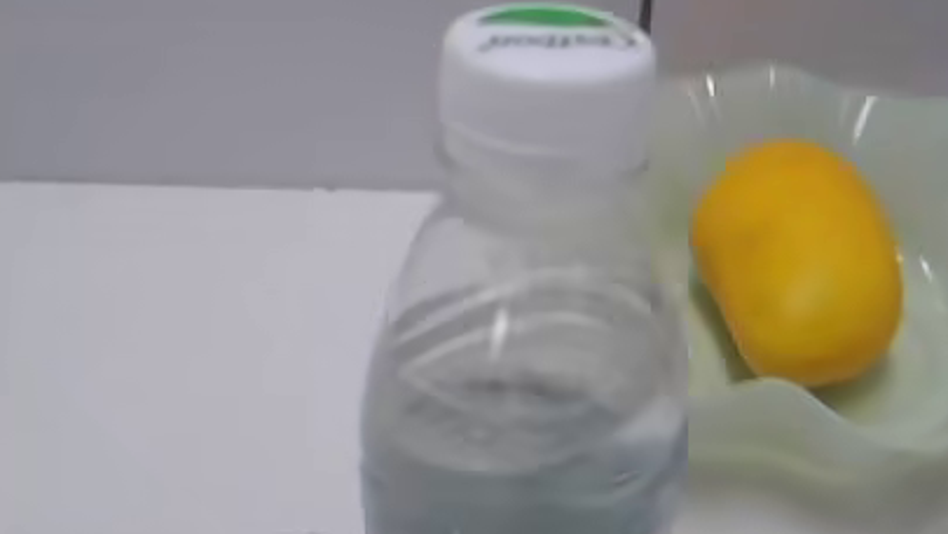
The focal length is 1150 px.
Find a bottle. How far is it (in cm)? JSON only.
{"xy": [527, 371], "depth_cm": 18.2}
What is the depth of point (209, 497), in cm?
31.6
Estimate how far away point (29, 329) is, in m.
0.368
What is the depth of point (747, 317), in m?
0.346
